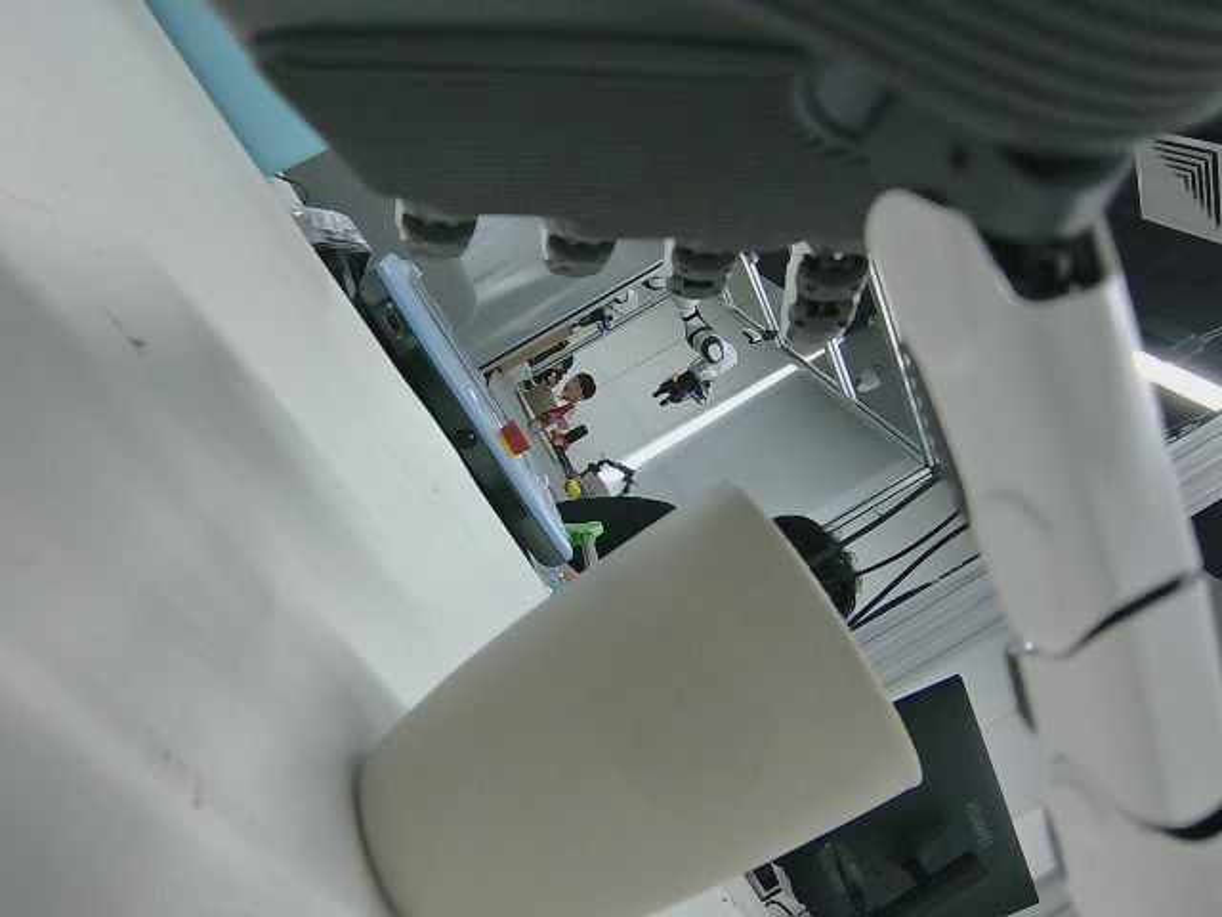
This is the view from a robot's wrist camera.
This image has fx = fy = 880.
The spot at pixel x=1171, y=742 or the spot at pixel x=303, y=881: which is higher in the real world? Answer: The spot at pixel x=1171, y=742
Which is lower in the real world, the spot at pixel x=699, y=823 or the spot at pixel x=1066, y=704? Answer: The spot at pixel x=699, y=823
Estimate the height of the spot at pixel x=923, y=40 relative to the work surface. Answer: Roughly 4.6 inches
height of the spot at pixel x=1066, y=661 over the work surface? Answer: Roughly 4.4 inches
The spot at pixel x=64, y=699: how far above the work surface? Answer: Roughly 0.0 inches
